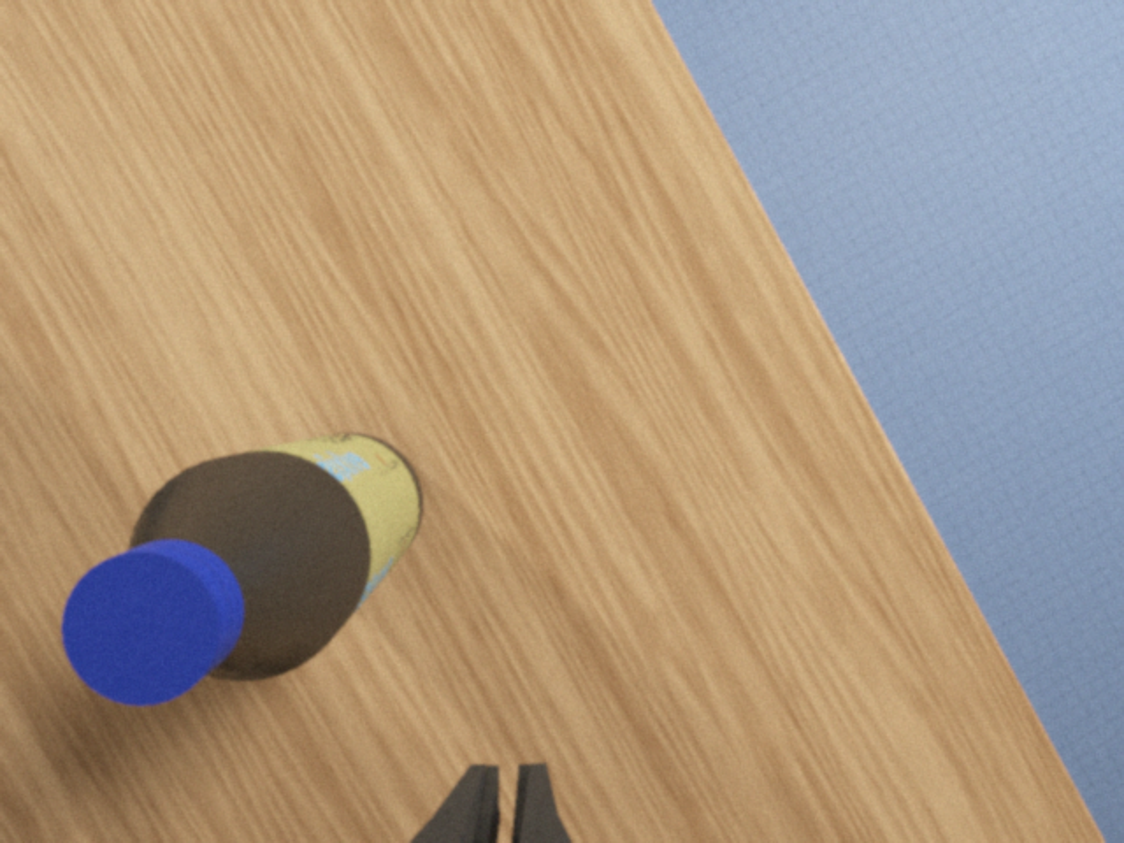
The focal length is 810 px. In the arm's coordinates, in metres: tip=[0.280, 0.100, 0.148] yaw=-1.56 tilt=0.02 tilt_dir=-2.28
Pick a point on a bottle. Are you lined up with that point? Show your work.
Bottle: at (243, 568)
Going straight down, the gripper lands at: (523, 585)
Offset right in the picture ≈ -0.059 m
Offset up in the picture ≈ 0.043 m
Picture right, in the arm's axes = (cos(yaw), sin(yaw)) = (cos(-1.56), sin(-1.56)) = (0.011, -1.000)
Picture up, in the arm's axes = (-sin(yaw), cos(yaw)) = (1.000, 0.011)
Move = offset right × picture right + offset up × picture up = -0.059 × (0.011, -1.000) + 0.043 × (1.000, 0.011) = (0.042, 0.059) m
Goal = tip + move = (0.280, 0.100) + (0.042, 0.059) = (0.322, 0.159) m
Distance to move = √(0.042² + 0.059²) = 0.072 m
Lined up (within 0.02 m)? 0.072 ≥ 0.02, so no
